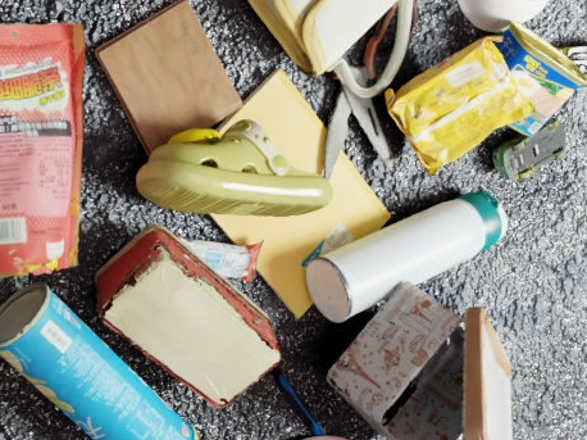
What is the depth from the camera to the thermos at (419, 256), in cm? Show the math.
Opposite edges: (311, 299), (499, 206)
True size parallel to the image plane ≈ 21.1 cm
Size in pixels = √((499 − 311)² + (299 − 206)²) = 210 px
Focal length ≈ 1180 px
Distance from the camera = focal length × true size ÷ size in pixels = 1180 × 21.1 ÷ 210 = 118.6 cm
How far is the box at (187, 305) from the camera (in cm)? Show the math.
Opposite edges: (110, 258), (258, 380)
True size parallel to the image plane ≈ 17.1 cm
Size in pixels = √((258 − 110)² + (380 − 258)²) = 192 px
Distance from the camera = focal length × true size ÷ size in pixels = 1180 × 17.1 ÷ 192 = 105.1 cm
